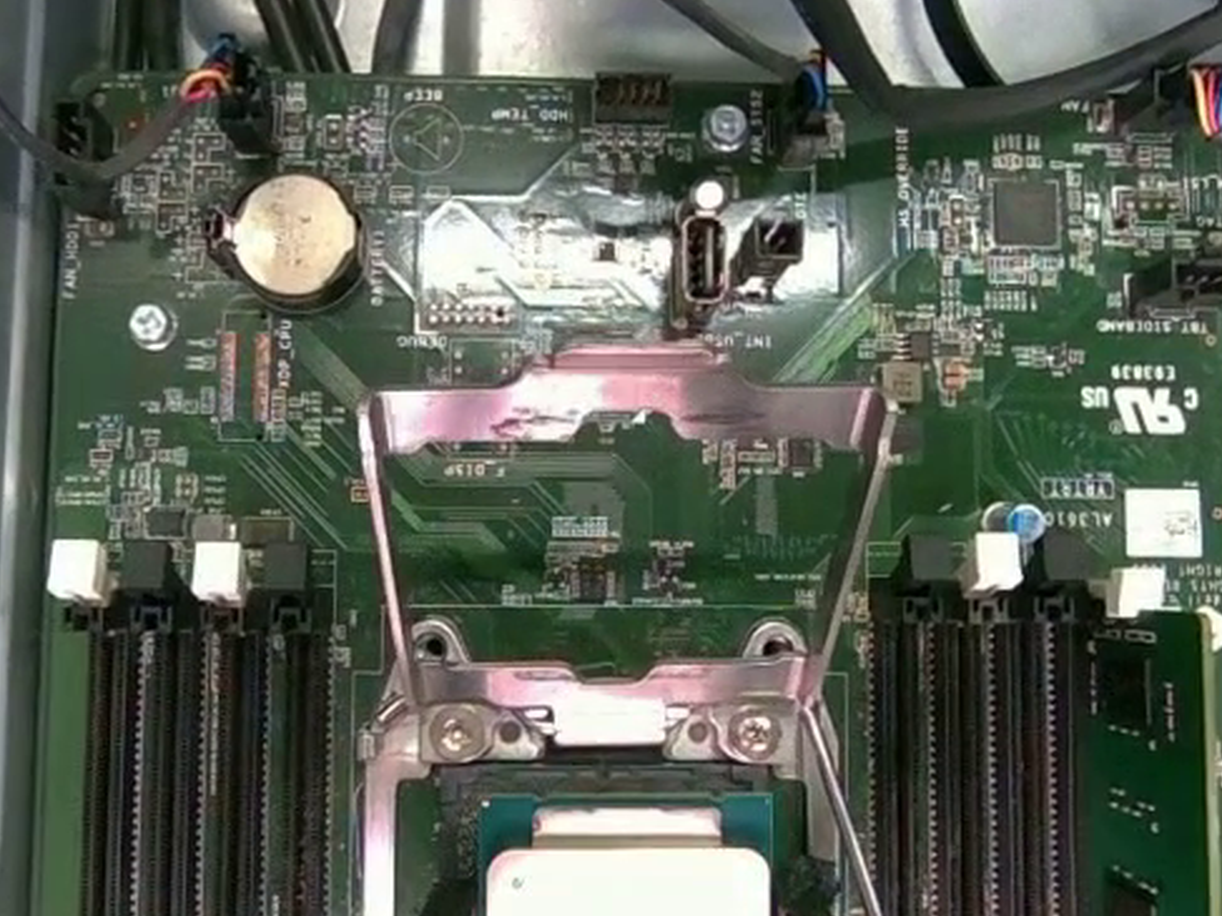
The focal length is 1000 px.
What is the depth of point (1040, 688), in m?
0.159
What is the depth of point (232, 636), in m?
0.156
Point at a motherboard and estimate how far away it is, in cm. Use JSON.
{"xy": [1100, 683], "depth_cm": 15.4}
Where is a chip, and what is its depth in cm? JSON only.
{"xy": [1027, 212], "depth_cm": 16.9}
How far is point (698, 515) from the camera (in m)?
0.165
